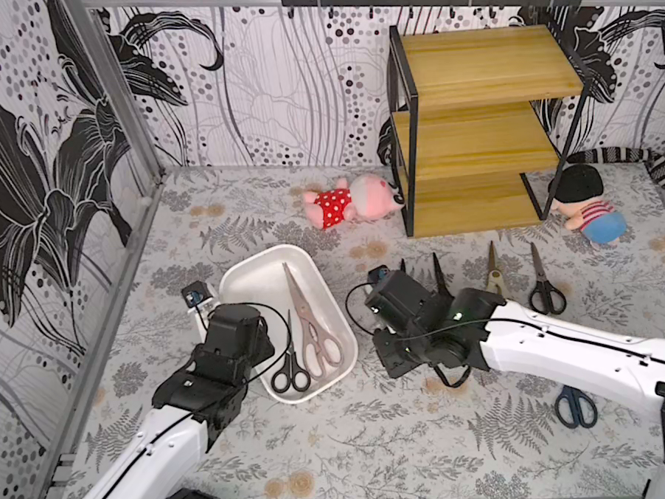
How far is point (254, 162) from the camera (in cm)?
126.2
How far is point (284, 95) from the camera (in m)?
1.131
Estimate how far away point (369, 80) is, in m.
1.105
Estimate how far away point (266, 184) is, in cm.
121.3
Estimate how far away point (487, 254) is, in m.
1.086
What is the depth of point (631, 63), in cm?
107.3
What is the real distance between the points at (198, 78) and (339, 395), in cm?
67.8
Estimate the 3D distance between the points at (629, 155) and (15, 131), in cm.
119.0
